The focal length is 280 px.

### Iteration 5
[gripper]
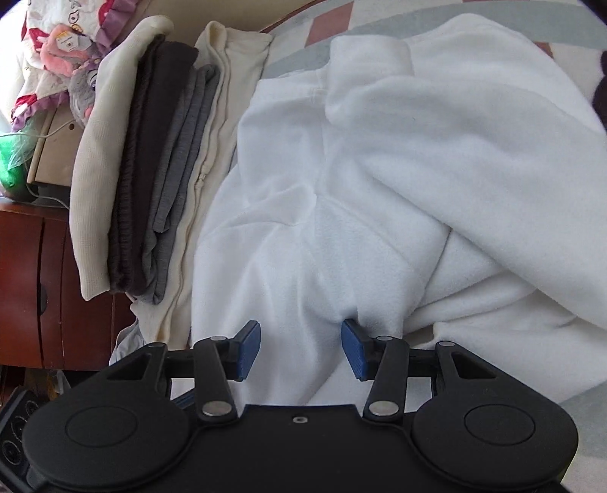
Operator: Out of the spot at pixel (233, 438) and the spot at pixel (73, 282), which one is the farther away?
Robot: spot at pixel (73, 282)

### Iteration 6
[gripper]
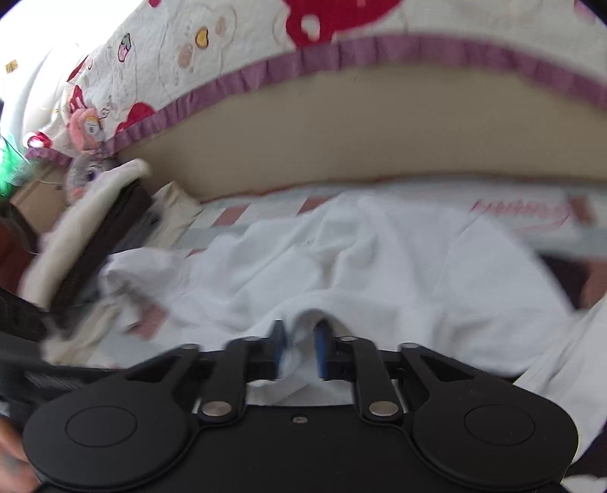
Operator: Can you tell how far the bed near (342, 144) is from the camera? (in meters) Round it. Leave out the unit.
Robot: 0.43
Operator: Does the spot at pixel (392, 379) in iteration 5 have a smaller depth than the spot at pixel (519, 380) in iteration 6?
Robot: Yes.
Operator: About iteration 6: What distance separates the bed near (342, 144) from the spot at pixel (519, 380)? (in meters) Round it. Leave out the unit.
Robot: 0.41
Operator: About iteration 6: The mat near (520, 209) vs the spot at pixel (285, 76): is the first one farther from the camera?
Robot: No.
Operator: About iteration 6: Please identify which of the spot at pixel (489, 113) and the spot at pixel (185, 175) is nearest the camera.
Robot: spot at pixel (489, 113)
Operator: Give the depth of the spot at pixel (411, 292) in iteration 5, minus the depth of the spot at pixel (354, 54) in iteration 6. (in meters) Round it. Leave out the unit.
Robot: -0.19
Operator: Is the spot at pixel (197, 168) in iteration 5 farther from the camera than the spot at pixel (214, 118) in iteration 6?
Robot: No.
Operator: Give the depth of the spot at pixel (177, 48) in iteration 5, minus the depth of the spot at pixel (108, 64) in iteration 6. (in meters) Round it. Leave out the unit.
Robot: -0.21
